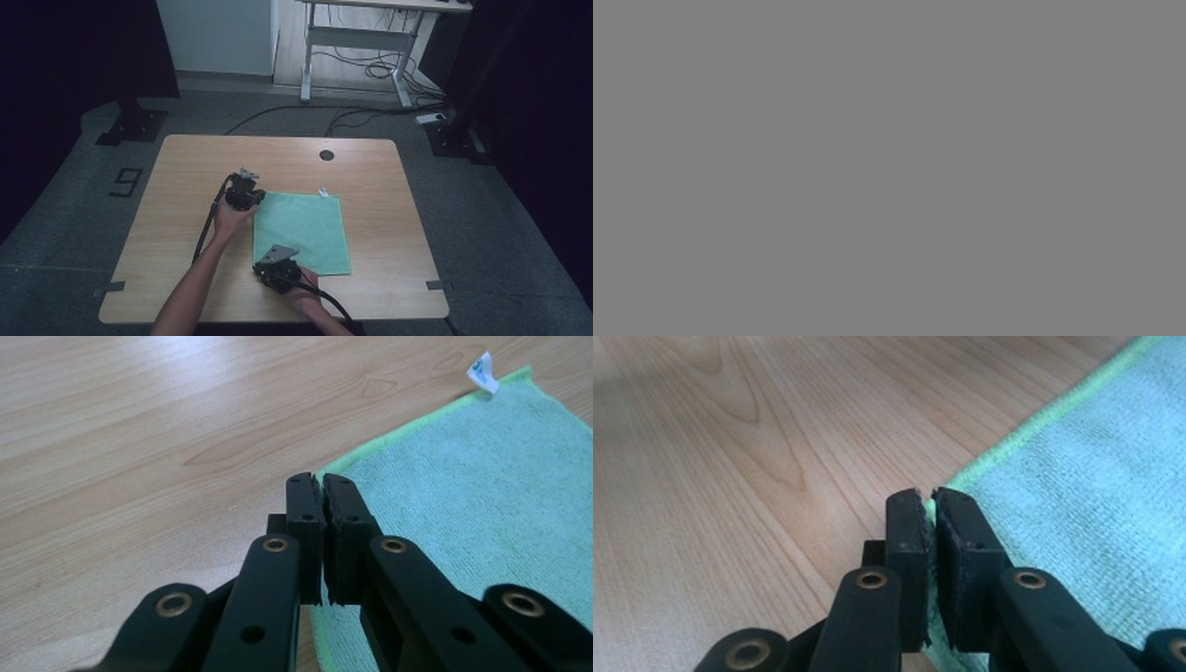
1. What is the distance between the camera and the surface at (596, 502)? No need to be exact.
0.13 metres
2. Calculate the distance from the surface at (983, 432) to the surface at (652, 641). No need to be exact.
0.12 metres
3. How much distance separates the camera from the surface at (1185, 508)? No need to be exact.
0.11 metres
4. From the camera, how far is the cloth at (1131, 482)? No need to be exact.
0.12 metres
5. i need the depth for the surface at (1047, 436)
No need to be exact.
0.13 metres
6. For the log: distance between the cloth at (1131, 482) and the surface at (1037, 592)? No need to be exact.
0.08 metres
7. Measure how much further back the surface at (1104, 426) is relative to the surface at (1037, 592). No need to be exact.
0.07 metres
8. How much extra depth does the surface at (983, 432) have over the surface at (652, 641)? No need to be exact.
0.03 metres
